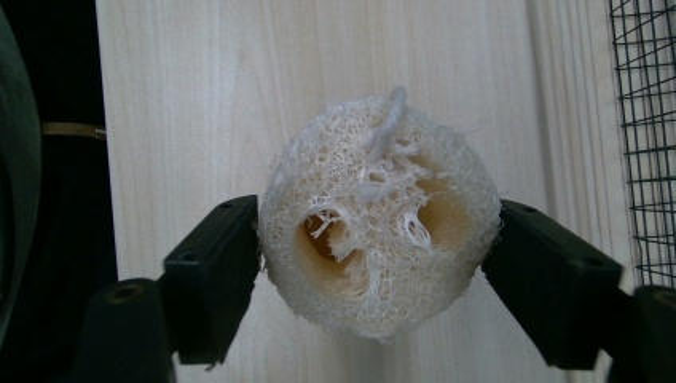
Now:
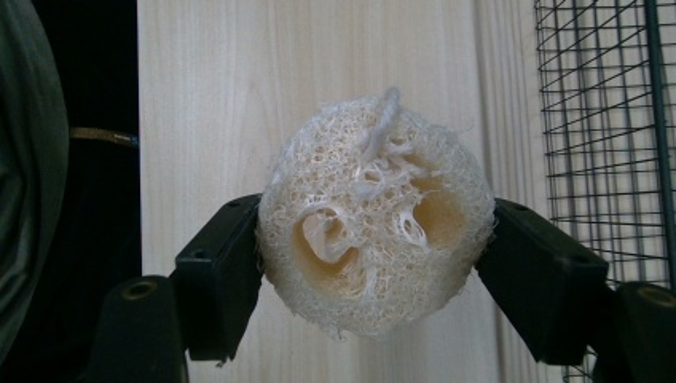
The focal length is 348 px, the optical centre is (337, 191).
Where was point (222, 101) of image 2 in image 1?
[206, 81]
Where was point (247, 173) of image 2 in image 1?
[241, 170]
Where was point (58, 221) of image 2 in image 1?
[35, 230]
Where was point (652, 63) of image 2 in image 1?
out of view
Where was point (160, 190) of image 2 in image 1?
[136, 196]
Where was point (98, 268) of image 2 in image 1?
[84, 281]
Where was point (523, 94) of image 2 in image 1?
[585, 56]
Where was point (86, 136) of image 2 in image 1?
[62, 132]
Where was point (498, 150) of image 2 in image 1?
[553, 129]
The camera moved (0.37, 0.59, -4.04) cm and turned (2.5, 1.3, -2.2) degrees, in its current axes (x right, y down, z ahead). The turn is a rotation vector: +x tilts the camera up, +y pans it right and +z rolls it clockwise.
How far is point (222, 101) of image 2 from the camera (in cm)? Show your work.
Match in image 1: (206, 81)
Lens distortion: small
Without the rotation = (206, 81) rotated by (-2.5, -1.3, 2.2) degrees = (203, 92)
Shift in x = 203 - 222 = -19 px
Pixels from centre = 203 - 337 = -134 px
Depth = (focal length × move right - pixels from centre × move ahead) / shift = (348 × 0.37 - (-134) × (-4.04)) / (-19) = (128.76 - 541.36) / (-19) = -412.6 / (-19) = 21.7 cm
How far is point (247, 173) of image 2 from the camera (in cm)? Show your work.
Match in image 1: (241, 170)
Lens distortion: small
Without the rotation = (241, 170) rotated by (-2.5, -1.3, 2.2) degrees = (233, 181)
Shift in x = 233 - 247 = -14 px
Pixels from centre = 233 - 337 = -104 px
Depth = (focal length × move right - pixels from centre × move ahead) / shift = (348 × 0.37 - (-104) × (-4.04)) / (-14) = (128.76 - 420.16) / (-14) = -291.4 / (-14) = 20.8 cm
